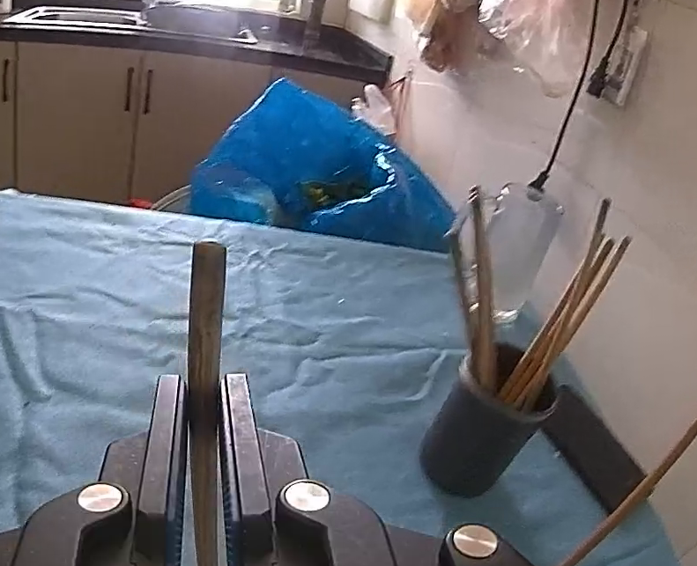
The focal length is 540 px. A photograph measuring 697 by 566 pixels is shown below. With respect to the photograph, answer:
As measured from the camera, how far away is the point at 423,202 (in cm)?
90.2

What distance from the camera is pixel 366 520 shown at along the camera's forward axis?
0.079 metres

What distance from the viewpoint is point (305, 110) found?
0.875 metres

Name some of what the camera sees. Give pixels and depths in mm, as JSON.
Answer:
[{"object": "table", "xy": [50, 366], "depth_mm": 380}]

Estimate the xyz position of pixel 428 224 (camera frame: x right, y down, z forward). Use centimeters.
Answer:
(13.5, -9.5, 89.1)

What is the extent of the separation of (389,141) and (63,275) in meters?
0.642

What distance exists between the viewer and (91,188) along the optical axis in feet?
4.893

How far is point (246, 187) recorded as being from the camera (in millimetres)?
862

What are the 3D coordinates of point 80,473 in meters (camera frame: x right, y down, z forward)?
(-0.173, 0.132, 0.317)

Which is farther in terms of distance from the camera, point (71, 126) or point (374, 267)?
point (71, 126)

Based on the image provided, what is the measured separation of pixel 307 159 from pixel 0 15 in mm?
1204

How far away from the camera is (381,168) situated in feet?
2.749

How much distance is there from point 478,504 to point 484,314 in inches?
6.52

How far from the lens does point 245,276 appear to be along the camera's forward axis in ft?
1.893

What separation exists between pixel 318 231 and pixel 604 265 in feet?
1.418

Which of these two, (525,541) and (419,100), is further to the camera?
(419,100)

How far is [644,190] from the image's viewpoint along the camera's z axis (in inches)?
25.79

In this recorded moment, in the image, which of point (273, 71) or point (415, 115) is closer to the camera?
point (415, 115)
